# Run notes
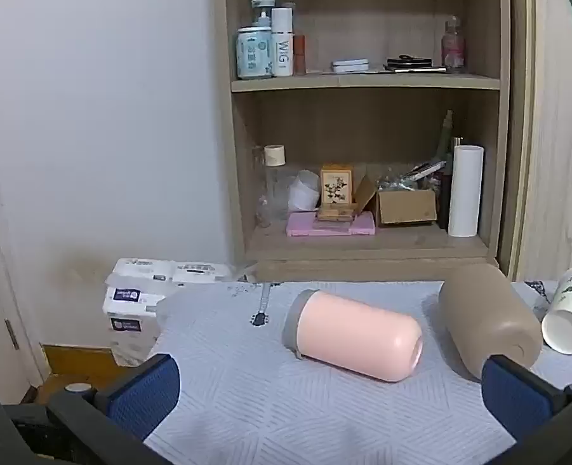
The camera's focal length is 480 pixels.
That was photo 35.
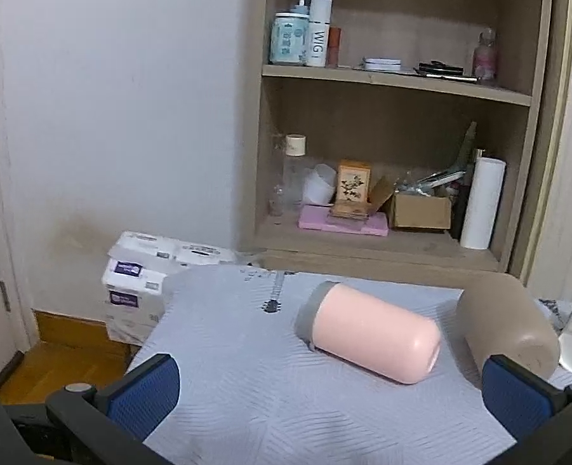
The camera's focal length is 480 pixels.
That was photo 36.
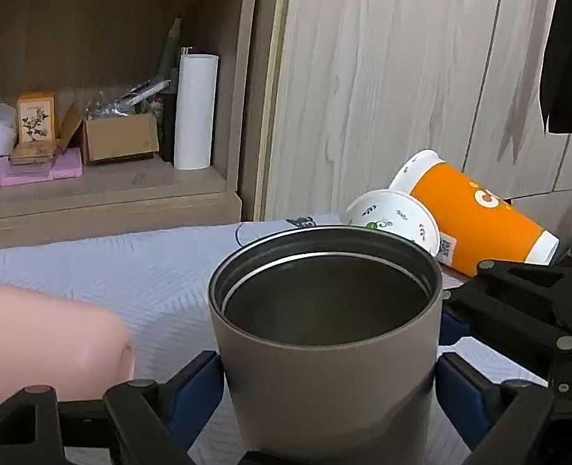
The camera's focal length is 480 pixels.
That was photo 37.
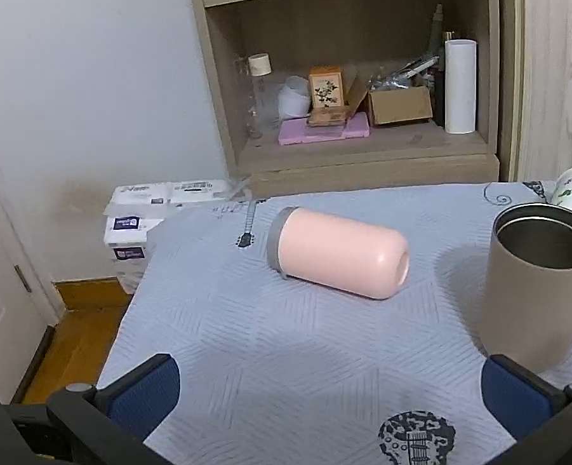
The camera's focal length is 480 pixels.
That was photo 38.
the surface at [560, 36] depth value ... 59.2 centimeters.
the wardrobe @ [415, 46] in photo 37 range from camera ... 64.0 centimeters.
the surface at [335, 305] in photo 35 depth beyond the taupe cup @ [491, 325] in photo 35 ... 5.5 centimeters.
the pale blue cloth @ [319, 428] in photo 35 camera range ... 34.4 centimeters.
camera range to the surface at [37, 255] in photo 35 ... 131.2 centimeters.
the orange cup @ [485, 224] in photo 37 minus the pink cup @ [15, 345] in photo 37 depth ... 15.9 centimeters.
